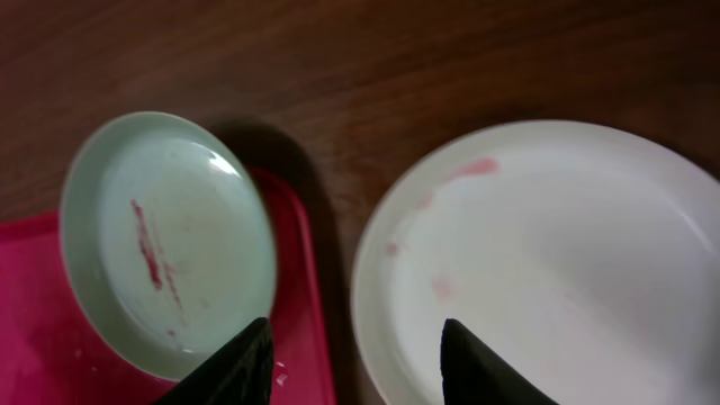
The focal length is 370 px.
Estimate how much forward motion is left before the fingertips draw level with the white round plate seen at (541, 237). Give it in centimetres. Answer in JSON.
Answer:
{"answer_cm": 9.4}
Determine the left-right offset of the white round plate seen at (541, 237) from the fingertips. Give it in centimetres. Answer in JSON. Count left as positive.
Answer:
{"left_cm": -9.6}
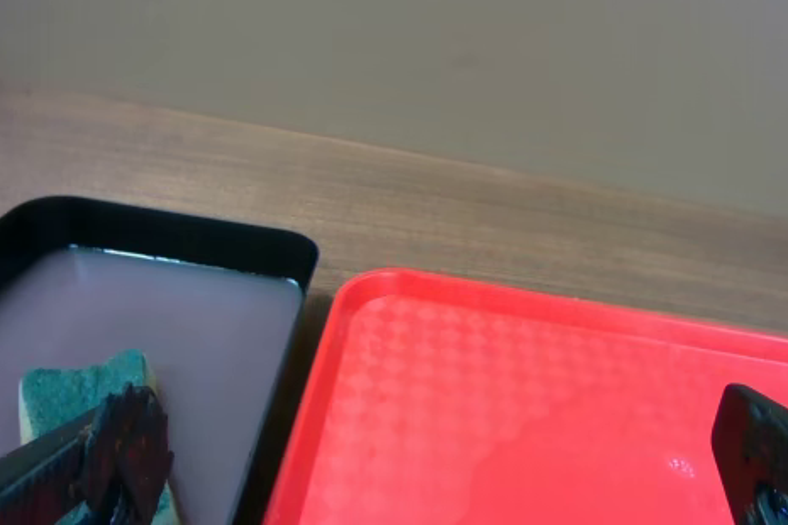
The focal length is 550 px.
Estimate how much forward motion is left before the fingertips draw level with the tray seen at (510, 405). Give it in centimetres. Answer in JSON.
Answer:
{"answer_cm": 17.2}
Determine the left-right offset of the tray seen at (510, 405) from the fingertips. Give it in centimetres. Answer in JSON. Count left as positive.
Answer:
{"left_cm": -4.1}
